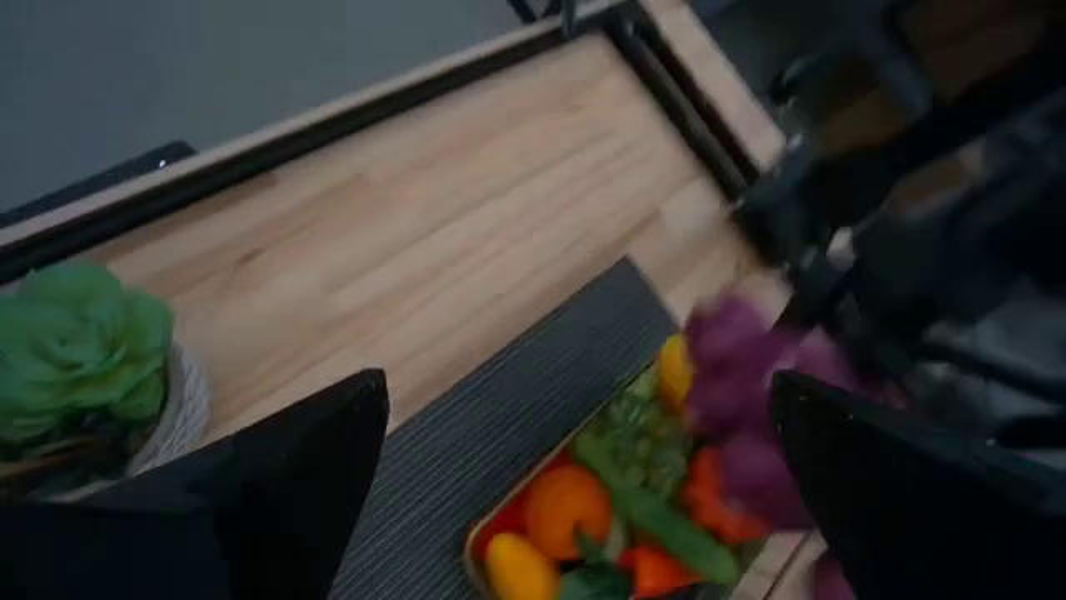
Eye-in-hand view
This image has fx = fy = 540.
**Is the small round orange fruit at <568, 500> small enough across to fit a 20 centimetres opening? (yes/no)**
Yes.

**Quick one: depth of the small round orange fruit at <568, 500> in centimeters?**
44.0 centimetres.

